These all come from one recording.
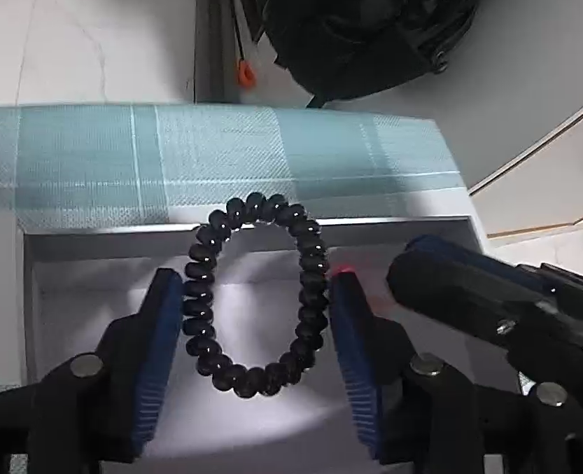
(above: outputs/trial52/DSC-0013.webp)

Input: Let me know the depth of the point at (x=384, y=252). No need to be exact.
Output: About 20 centimetres from the camera.
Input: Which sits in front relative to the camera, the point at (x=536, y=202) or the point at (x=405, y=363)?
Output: That would be the point at (x=405, y=363).
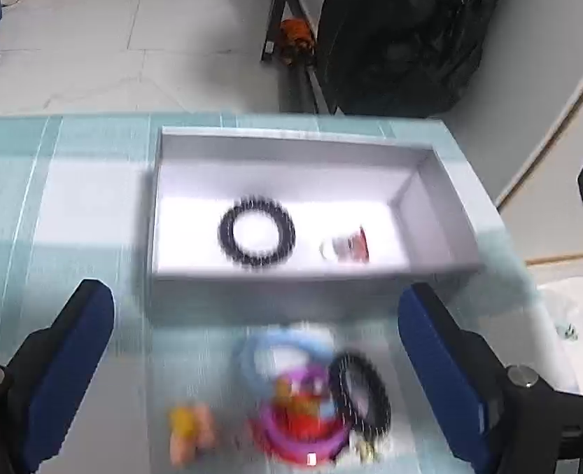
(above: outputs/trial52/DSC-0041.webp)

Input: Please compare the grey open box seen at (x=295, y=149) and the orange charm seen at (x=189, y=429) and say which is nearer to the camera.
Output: That's the orange charm.
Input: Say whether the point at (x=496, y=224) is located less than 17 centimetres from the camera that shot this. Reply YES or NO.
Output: NO
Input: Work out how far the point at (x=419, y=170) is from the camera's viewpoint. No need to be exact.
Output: The camera is 30 centimetres from the point at (x=419, y=170).
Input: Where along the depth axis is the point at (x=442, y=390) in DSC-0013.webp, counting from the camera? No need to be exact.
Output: The depth is 7 centimetres.
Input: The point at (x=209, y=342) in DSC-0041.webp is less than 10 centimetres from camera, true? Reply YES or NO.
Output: NO
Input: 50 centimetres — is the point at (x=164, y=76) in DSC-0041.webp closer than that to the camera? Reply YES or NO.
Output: NO
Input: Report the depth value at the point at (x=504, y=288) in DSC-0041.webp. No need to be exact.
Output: Close to 30 centimetres.
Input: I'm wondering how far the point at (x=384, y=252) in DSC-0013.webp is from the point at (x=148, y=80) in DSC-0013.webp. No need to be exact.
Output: 68 centimetres or so.
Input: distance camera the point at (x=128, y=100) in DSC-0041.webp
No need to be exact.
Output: Close to 95 centimetres.
